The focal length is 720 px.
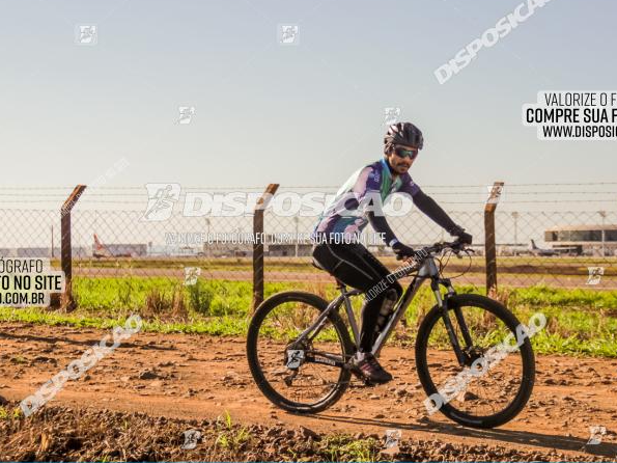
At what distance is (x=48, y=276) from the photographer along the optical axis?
40.4 ft

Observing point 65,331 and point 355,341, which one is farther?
point 65,331

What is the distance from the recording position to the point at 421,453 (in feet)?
14.7

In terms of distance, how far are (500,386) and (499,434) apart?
2.05 ft

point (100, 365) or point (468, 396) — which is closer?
point (468, 396)

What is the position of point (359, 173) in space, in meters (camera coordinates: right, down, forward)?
(0.38, -0.43, 5.40)

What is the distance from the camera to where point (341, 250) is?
5.48 m

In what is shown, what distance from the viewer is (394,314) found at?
5439 mm

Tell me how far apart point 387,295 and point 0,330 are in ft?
22.7

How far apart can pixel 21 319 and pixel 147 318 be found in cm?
197

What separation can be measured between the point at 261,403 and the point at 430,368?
6.31 ft

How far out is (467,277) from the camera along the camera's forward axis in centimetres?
2494

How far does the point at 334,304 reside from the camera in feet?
18.3

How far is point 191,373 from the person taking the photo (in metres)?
7.17

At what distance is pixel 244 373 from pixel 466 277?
19.0 metres

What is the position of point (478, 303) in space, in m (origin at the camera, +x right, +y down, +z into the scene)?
(1.21, 0.52, 5.16)

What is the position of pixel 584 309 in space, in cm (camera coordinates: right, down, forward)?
(534, 152, 1408)

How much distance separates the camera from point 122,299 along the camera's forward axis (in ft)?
42.3

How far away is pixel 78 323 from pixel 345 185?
21.6 ft

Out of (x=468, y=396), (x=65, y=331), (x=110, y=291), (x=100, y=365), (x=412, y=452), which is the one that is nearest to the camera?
(x=412, y=452)

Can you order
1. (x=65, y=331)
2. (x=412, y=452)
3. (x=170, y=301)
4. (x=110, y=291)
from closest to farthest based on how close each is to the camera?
(x=412, y=452), (x=65, y=331), (x=170, y=301), (x=110, y=291)

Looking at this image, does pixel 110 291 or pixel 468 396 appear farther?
pixel 110 291

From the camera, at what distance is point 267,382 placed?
19.2ft
